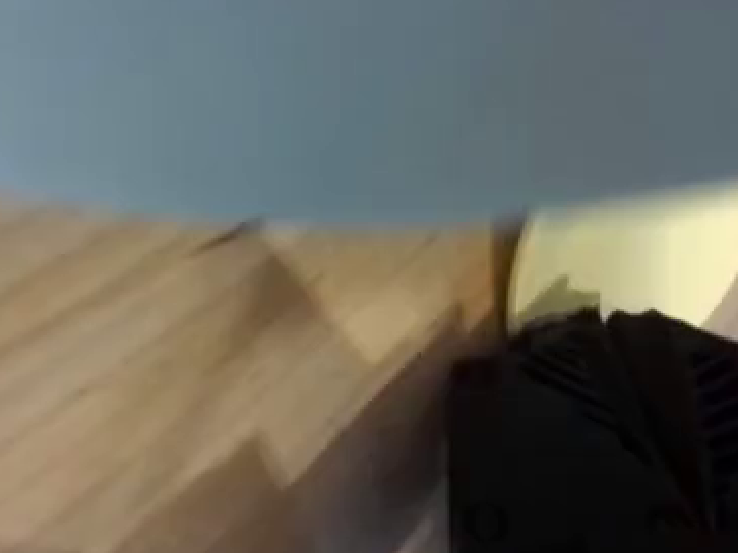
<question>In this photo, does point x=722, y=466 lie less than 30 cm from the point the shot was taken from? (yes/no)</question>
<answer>Yes</answer>
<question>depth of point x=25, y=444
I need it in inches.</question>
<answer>3.4</answer>
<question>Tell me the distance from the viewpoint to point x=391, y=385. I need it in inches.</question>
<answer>5.6</answer>
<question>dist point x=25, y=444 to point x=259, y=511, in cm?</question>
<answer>4.3</answer>
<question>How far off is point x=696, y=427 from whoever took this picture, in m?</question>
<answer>0.142</answer>
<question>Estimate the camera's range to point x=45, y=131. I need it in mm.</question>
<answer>79</answer>
